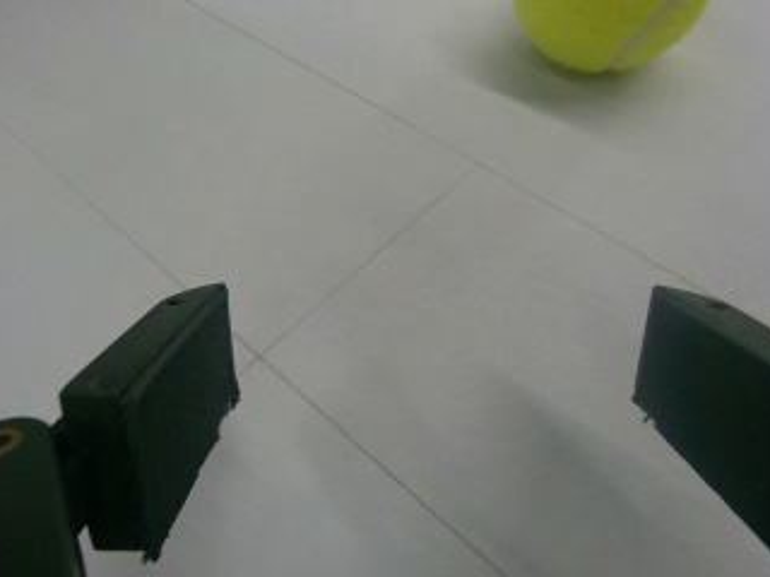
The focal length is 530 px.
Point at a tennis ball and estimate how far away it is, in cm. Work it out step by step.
Pixel: (595, 34)
Edge pixels: (528, 36), (684, 36)
Apparent size = 684 − 528 = 156 px
Actual size ≈ 5.0 cm
Depth = focal length × actual size ÷ apparent size = 530 × 5.0 ÷ 156 = 17.0 cm
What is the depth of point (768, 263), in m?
0.148
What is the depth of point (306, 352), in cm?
13.0
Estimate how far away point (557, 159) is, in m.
0.171
